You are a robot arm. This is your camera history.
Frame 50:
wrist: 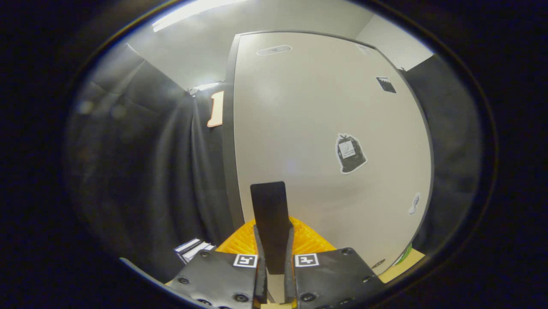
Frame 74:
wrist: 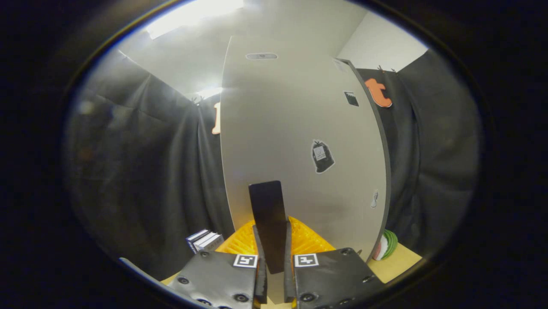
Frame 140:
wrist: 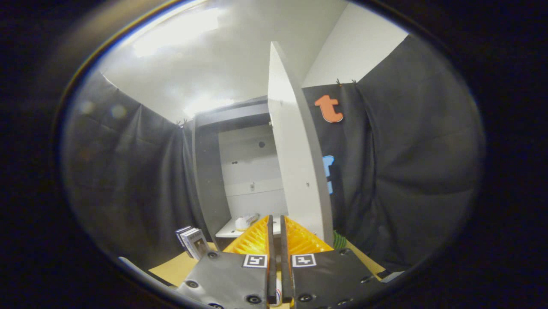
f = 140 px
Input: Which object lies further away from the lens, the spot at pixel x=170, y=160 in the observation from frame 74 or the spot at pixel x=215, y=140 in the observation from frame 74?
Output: spot at pixel x=215, y=140 in the observation from frame 74
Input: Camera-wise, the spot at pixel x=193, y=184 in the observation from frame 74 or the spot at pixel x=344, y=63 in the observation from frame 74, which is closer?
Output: spot at pixel x=344, y=63 in the observation from frame 74
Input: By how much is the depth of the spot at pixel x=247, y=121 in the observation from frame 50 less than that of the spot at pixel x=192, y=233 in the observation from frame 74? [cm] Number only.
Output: 45.3
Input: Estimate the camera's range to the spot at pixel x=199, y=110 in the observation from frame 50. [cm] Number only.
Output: 76.6
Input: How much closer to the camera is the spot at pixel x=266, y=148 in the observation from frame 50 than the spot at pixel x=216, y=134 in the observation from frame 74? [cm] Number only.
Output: 68.6
